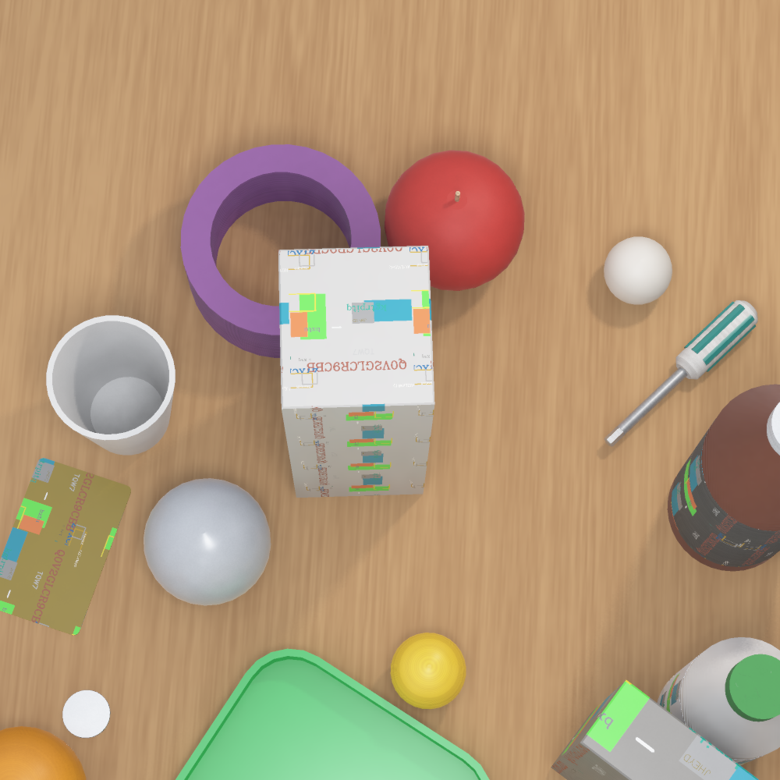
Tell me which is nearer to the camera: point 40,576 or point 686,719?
point 686,719

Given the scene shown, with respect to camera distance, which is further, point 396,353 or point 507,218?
point 507,218

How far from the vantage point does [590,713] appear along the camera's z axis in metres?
1.135

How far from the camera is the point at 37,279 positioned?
119.0cm

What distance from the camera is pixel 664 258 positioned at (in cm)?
116.4

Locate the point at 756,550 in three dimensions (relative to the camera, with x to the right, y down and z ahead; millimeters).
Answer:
(187, 82, 1089)

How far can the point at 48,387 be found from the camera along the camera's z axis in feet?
3.580

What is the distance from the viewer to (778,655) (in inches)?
40.44

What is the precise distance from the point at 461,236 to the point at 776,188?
0.657 ft

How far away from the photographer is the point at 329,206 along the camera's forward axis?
46.51 inches

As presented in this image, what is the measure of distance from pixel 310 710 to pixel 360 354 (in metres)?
0.251

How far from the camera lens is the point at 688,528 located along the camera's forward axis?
3.673 ft

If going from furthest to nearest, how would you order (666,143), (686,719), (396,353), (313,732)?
(666,143)
(313,732)
(686,719)
(396,353)

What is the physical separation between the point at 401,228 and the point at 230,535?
0.621 ft

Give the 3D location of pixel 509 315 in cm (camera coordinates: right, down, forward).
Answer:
(6.7, -4.1, 118.8)

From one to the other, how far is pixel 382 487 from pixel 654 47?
0.306 meters

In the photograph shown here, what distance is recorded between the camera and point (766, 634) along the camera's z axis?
114.6 cm
